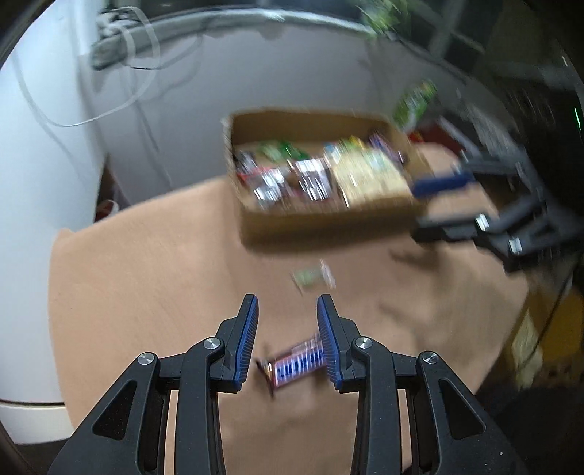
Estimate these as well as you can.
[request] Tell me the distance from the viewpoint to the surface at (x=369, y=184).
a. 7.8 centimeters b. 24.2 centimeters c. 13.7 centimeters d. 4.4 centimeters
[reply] b.
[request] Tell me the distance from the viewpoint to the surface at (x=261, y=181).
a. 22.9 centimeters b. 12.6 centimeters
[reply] a.
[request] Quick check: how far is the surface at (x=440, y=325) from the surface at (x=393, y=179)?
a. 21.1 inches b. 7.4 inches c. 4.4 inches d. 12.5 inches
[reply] b.
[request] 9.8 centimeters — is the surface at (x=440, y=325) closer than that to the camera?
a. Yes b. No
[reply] b.
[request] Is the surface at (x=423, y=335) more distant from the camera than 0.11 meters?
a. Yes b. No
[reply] a.
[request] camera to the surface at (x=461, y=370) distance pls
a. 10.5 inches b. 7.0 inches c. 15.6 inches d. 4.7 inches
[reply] b.
